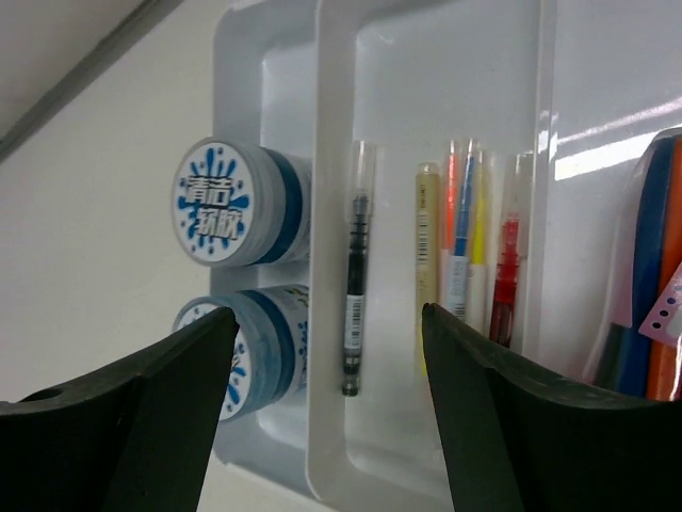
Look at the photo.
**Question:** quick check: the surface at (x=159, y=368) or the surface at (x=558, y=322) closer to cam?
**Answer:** the surface at (x=159, y=368)

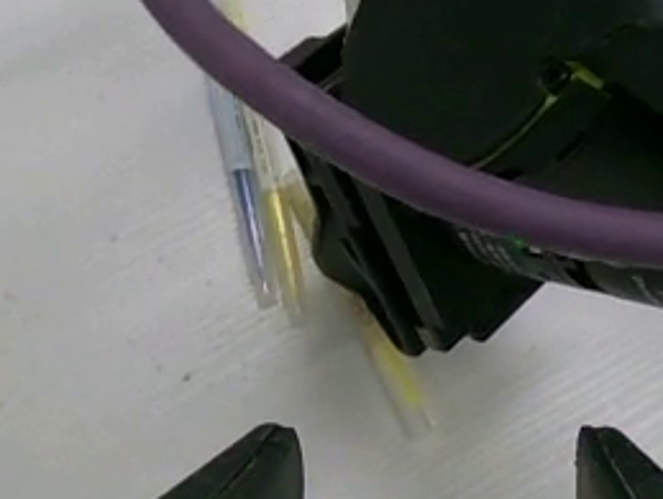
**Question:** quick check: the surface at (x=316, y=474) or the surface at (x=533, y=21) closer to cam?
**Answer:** the surface at (x=533, y=21)

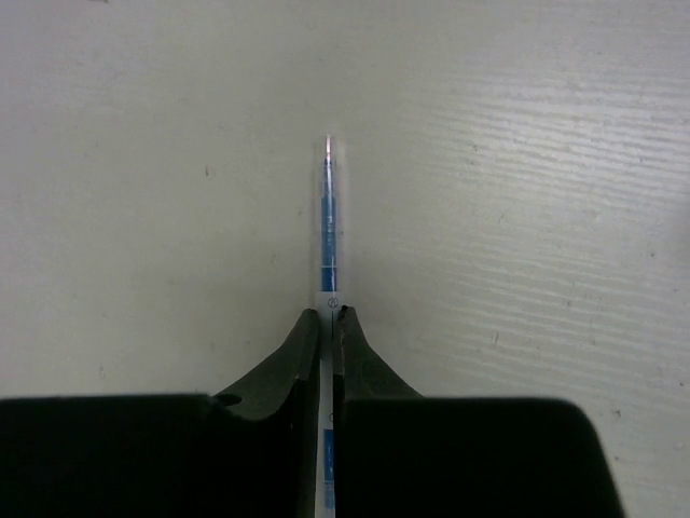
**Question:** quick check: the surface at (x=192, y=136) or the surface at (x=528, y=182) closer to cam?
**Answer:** the surface at (x=528, y=182)

